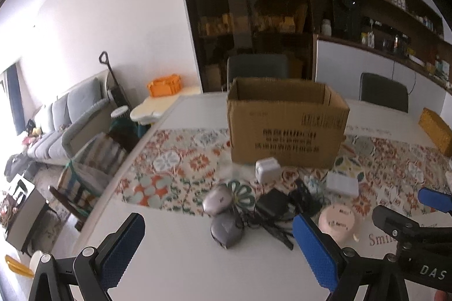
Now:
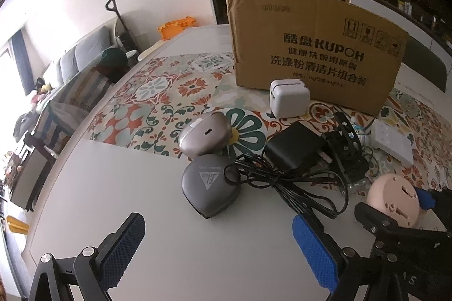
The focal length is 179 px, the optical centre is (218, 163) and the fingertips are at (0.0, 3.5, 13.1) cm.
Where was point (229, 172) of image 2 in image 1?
[238, 221]
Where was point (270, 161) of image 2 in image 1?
[259, 213]
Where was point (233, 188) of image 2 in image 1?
[240, 230]
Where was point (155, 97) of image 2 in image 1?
[172, 169]
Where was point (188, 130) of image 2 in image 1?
[207, 199]
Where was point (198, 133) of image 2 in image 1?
[216, 201]
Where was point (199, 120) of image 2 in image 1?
[214, 192]
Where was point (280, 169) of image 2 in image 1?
[266, 216]
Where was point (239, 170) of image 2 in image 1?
[243, 220]
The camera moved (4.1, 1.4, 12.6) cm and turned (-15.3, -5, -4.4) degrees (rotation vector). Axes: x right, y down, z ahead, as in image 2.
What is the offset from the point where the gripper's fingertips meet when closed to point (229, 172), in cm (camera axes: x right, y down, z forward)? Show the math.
Match in image 1: (238, 221)
Lens distortion: small
Corrected for the turn = (238, 221) rotated by (15.3, 5, 4.4) degrees = (250, 174)
Shift in x = 250 - 229 = 21 px
Pixels from centre = 250 - 218 = 32 px
Depth = (focal length * move right - pixels from centre * move ahead) / shift = (179 * 4.1 - 32 * 12.6) / 21 = (733.9 - 403.2) / 21 = 330.7 / 21 = 15.7 cm
Right of the camera = (x - centre x) * depth / focal length = (229 - 218) * 15.7 / 179 = 1.0 cm
Down from the camera = (y - centre y) * depth / focal length = (172 - 163) * 15.7 / 179 = 0.8 cm
Offset = (right, down, depth) - fingertips = (1.0, 0.8, 15.7) - (0.0, 3.5, 13.1) = (1.0, -2.7, 2.6) cm
Between the fingers? no
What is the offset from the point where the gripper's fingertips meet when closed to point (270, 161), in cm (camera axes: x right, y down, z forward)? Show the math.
Match in image 1: (259, 213)
Lens distortion: small
Corrected for the turn = (259, 213) rotated by (15.3, 5, 4.4) degrees = (272, 168)
Shift in y = 168 - 161 = 7 px, too small to triangulate
Depth ~ 17.3 cm
Right of the camera ~ 5.2 cm
Down from the camera ~ -0.2 cm
Offset = (right, down, depth) - fingertips = (5.2, -0.2, 17.3) - (0.0, 3.5, 13.1) = (5.2, -3.7, 4.2) cm
Between the fingers? no
